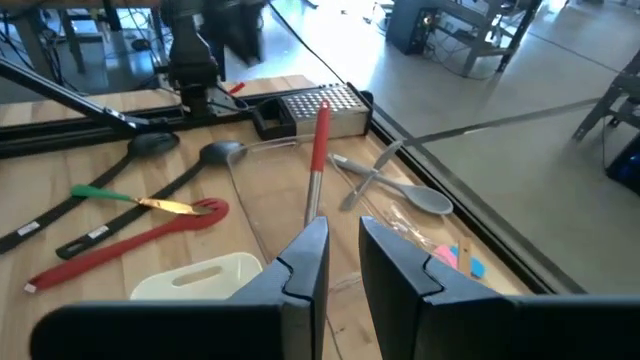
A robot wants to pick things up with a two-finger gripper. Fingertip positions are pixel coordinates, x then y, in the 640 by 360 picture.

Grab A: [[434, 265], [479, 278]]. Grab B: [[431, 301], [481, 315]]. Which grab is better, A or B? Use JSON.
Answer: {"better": "A", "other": "misses"}

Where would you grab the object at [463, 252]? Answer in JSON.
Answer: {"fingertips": [[431, 259], [480, 268]]}

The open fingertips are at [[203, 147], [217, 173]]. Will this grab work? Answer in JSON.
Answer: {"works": true}

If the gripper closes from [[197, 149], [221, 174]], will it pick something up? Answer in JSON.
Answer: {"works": true}

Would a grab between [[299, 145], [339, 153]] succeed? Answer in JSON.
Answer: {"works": true}

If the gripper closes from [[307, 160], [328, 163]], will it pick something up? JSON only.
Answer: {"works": true}

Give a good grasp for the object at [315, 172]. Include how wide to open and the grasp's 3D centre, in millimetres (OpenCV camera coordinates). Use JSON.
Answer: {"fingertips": [[305, 159], [330, 162]], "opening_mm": 40, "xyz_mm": [-1, -27, 527]}

